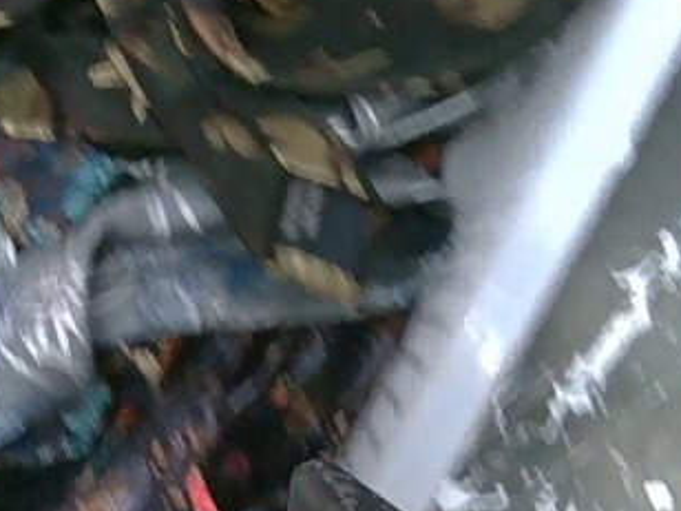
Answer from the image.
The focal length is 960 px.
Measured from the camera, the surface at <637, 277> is 30.1cm away.
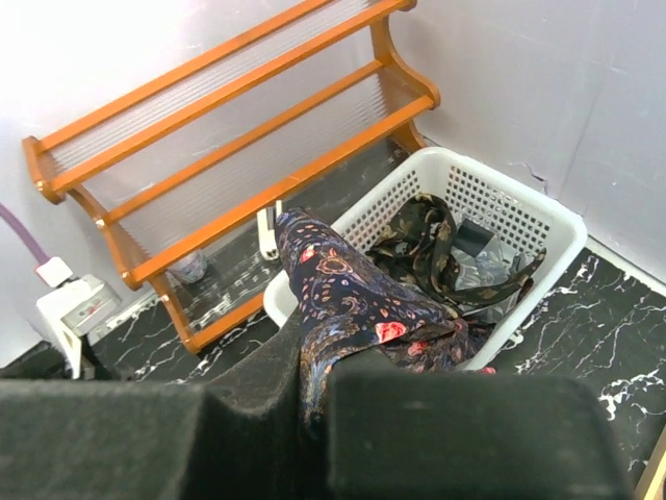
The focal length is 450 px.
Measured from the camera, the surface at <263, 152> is 71.6cm away.
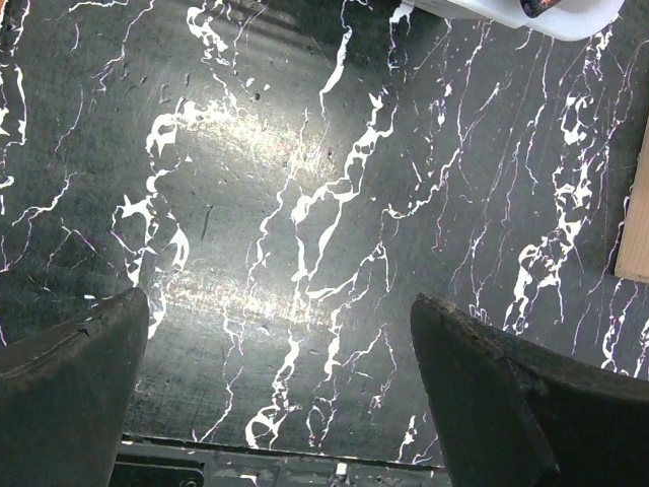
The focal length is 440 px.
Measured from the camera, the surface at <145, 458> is 29.9cm away.
